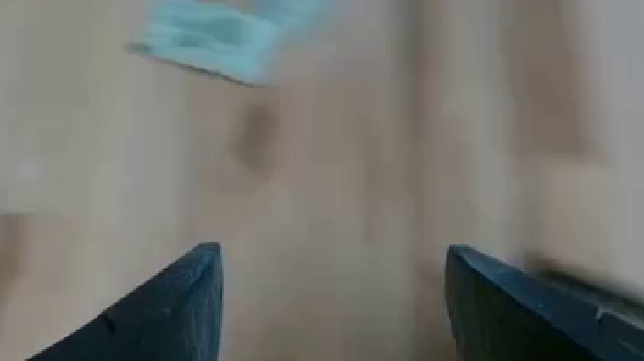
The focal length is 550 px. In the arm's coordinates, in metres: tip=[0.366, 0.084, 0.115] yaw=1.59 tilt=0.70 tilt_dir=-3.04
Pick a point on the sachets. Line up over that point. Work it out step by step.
Sachets: pixel (221, 17)
Going straight down, the gripper lands at: (337, 316)
Offset right in the picture ~ -0.051 m
Offset up in the picture ~ 0.137 m
Picture right, in the arm's axes = (cos(yaw), sin(yaw)) = (cos(1.59), sin(1.59)) = (-0.019, 1.000)
Picture up, in the arm's axes = (-sin(yaw), cos(yaw)) = (-1.000, -0.019)
Move = offset right * picture right + offset up * picture up = -0.051 * (-0.019, 1.000) + 0.137 * (-1.000, -0.019) = (-0.136, -0.054) m
New position = tip + move = (0.366, 0.084) + (-0.136, -0.054) = (0.230, 0.030) m
Length of the move = sqrt((-0.136)**2 + (-0.054)**2) = 0.146 m
Lined up before moving (within 0.02 m)? 0.146 >= 0.02, so no
